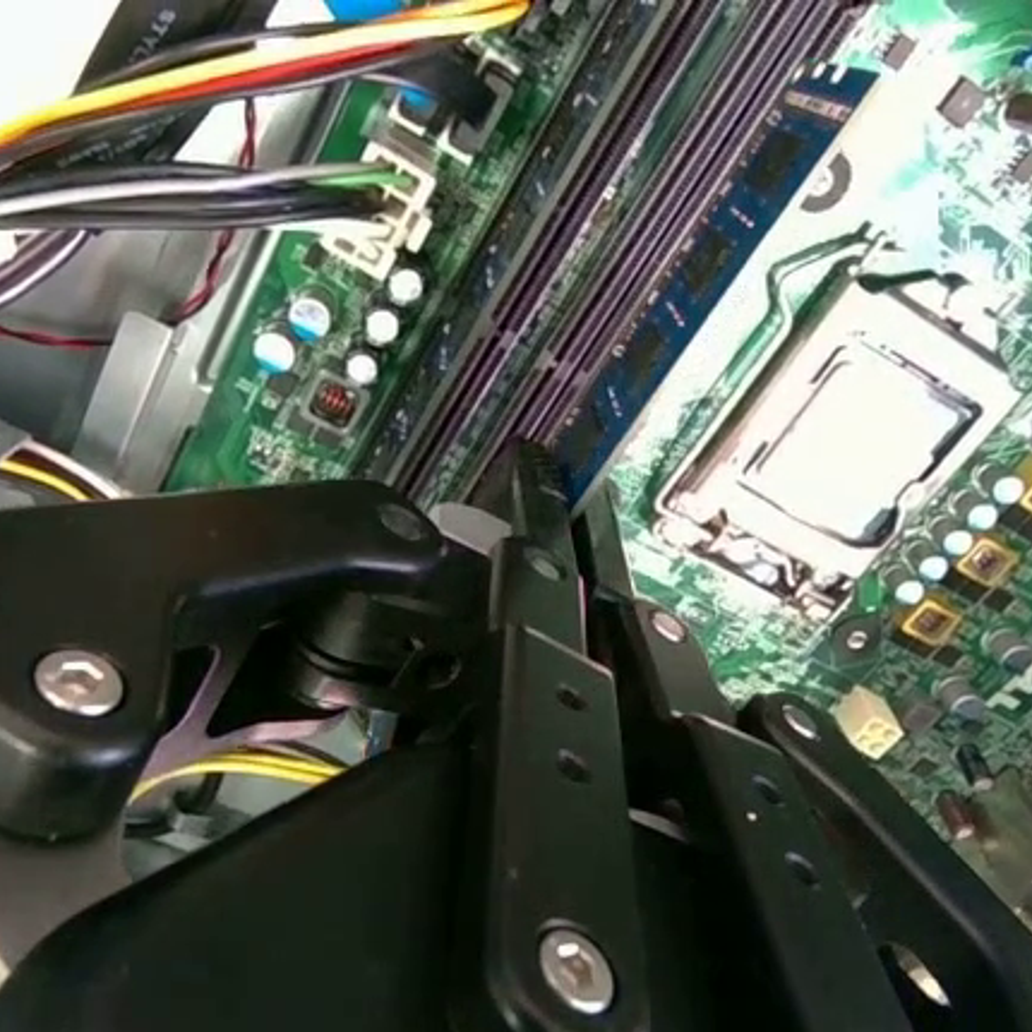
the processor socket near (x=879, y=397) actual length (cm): 6.5
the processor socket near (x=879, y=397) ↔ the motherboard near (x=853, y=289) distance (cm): 2.3
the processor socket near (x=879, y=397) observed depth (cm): 18.7
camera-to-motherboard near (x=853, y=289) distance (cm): 17.7
